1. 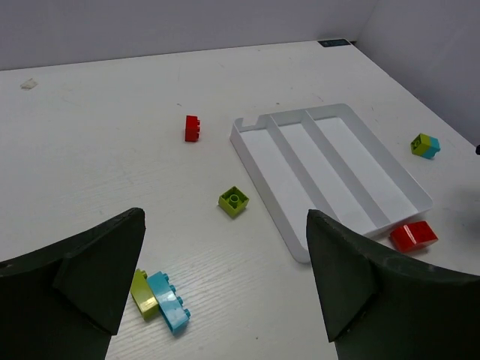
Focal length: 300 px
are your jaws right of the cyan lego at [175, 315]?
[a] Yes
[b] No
[a]
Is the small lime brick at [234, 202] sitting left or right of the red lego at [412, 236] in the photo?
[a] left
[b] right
[a]
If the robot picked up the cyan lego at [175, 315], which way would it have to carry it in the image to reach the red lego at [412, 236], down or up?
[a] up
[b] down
[a]
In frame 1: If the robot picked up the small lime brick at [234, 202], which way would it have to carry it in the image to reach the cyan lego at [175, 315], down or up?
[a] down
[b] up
[a]
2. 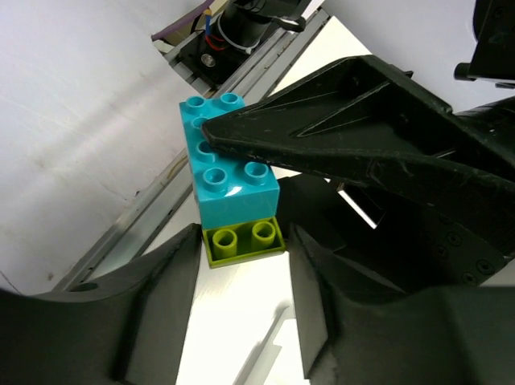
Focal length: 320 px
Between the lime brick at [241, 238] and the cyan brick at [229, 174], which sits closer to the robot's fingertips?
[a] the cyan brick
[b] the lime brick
[b]
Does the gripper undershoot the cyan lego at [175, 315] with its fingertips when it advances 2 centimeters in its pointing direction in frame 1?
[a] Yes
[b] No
[b]
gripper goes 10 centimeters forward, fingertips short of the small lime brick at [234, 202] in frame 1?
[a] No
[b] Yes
[b]
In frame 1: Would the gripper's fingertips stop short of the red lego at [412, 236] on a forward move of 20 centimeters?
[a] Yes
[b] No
[b]
